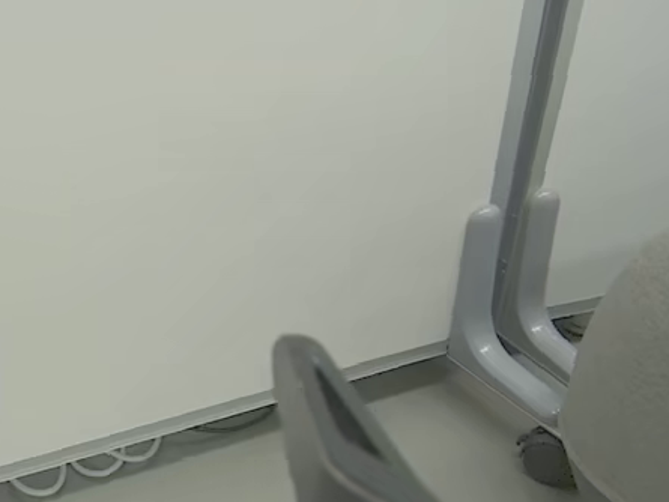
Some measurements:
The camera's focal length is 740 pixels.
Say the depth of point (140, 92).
approx. 57.7 cm
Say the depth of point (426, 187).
approx. 77.7 cm
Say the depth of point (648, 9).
approx. 83.8 cm
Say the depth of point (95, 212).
approx. 59.7 cm
